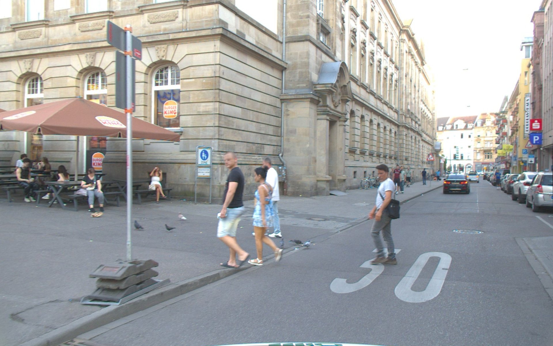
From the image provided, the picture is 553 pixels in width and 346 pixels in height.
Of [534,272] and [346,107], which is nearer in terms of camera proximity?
[534,272]

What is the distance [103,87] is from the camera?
21.3 metres

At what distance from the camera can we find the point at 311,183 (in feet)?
77.1

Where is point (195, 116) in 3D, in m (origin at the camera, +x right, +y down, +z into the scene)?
(-3.41, -2.03, 18.57)

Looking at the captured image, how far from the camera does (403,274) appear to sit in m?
7.18

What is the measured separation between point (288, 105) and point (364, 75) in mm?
16142

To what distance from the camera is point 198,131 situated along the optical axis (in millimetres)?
18499

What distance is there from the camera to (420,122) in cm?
6823

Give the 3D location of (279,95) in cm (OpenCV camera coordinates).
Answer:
(-9, -362, 2372)

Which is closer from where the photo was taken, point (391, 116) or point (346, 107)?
point (346, 107)

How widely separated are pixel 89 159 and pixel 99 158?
539mm

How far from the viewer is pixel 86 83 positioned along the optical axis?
21361 mm

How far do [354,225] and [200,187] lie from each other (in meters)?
6.72

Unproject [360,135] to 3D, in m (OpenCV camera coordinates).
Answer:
(6.51, -2.69, 38.16)

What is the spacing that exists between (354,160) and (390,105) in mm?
16367

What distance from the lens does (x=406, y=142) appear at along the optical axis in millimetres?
57158

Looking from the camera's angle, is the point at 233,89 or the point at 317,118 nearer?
the point at 233,89

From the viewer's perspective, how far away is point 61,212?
13.2 metres

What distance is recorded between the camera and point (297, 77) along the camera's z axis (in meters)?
23.8

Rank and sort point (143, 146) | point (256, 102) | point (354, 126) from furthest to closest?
point (354, 126) > point (256, 102) > point (143, 146)

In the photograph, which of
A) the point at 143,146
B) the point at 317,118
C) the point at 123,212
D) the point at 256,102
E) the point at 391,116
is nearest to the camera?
the point at 123,212

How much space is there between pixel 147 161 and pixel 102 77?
4863 mm

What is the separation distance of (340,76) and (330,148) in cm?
400
